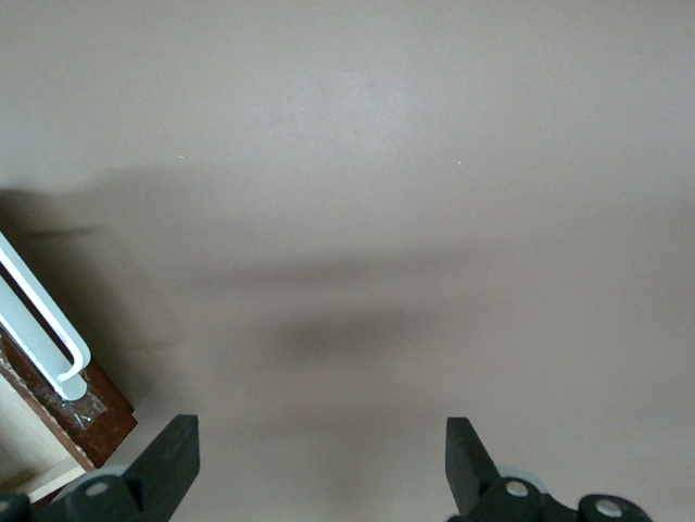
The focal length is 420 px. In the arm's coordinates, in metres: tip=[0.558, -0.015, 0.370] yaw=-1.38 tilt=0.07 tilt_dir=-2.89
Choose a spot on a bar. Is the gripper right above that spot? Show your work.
Bar: at (57, 319)
Spot straight below the gripper: (337, 237)
Offset right in the image ≈ -0.265 m
Offset up in the image ≈ -0.048 m
Image right, in the arm's axes = (cos(yaw), sin(yaw)) = (cos(-1.38), sin(-1.38)) = (0.190, -0.982)
Image up, in the arm's axes = (-sin(yaw), cos(yaw)) = (0.982, 0.190)
Move = offset right * image right + offset up * image up = -0.265 * (0.190, -0.982) + (-0.048) * (0.982, 0.190) = (-0.097, 0.251) m
Target = tip + move = (0.558, -0.015) + (-0.097, 0.251) = (0.461, 0.236) m
Length of the move = sqrt((-0.097)^2 + 0.251^2) = 0.269 m
Lined up (within 0.02 m)? 0.269 >= 0.02, so no
